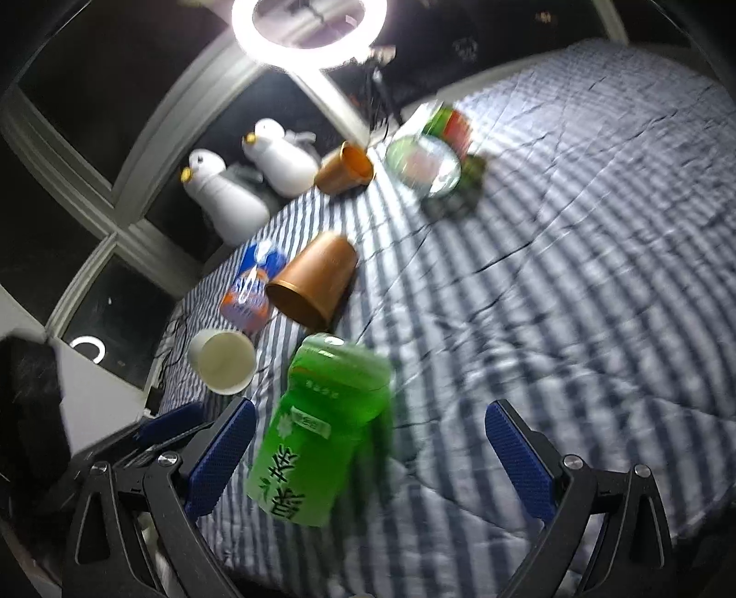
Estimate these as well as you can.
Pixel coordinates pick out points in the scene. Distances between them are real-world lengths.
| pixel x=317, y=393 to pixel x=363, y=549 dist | 11 centimetres |
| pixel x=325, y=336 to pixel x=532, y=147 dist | 30 centimetres |
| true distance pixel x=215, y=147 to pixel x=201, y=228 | 28 centimetres |
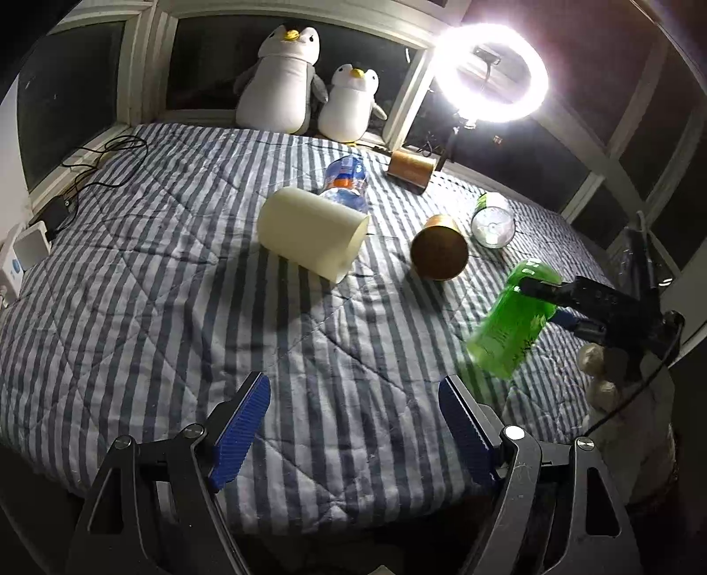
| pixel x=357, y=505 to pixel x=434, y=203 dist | 50 centimetres |
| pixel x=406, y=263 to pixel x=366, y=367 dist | 16 centimetres |
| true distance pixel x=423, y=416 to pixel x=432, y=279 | 18 centimetres |
